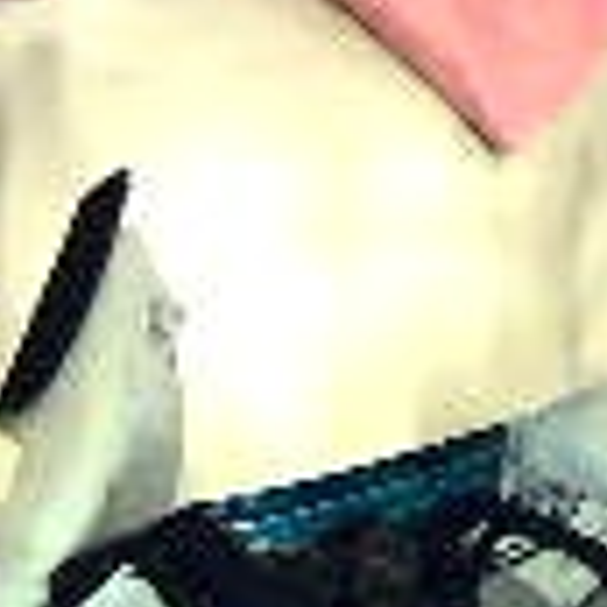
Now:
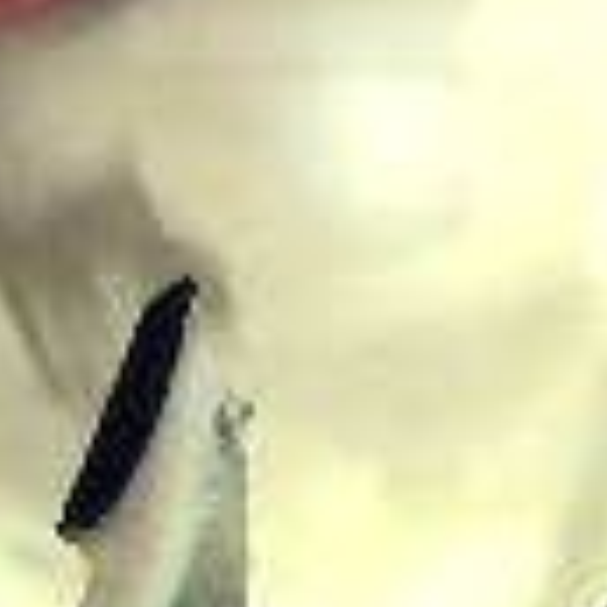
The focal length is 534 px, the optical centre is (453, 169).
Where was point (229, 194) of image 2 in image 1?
[6, 91]
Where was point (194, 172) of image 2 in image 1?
out of view
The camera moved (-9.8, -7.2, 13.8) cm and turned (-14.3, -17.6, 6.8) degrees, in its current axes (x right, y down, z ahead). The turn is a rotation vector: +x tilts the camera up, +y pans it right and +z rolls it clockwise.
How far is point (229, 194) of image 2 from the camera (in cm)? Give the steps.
Match in image 1: (6, 91)
Lens distortion: too large to triangulate
Estimated depth ≈ 9.3 cm
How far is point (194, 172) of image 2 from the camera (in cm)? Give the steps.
Match in image 1: out of view, so can't triangulate
Estimated depth ≈ 8.9 cm
